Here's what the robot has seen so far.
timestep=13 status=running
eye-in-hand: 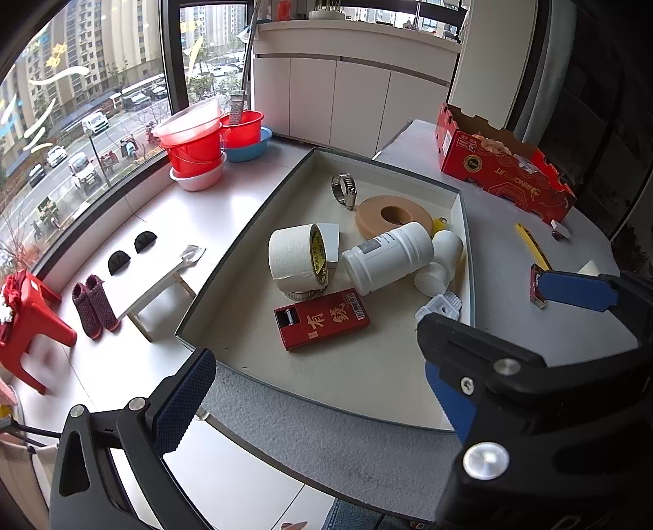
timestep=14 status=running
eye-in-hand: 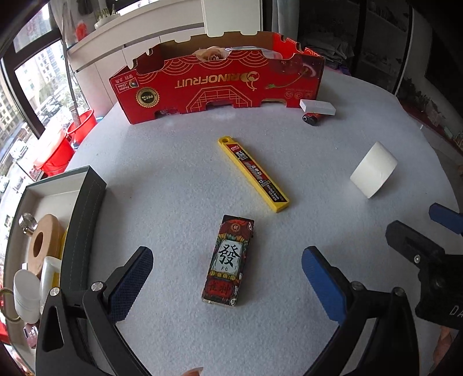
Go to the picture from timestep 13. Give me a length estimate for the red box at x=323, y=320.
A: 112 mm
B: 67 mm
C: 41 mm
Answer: B
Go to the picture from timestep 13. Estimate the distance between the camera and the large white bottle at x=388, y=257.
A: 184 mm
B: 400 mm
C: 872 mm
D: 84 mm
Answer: A
